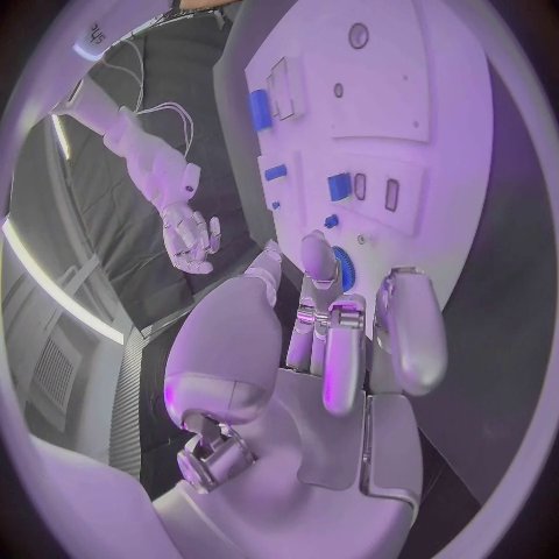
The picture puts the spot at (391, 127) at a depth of 8.7 cm.
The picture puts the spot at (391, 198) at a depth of 11.7 cm.
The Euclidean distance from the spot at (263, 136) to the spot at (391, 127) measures 28.3 cm.
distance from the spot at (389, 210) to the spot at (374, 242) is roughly 4.7 cm
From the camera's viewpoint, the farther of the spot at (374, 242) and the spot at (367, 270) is the spot at (367, 270).
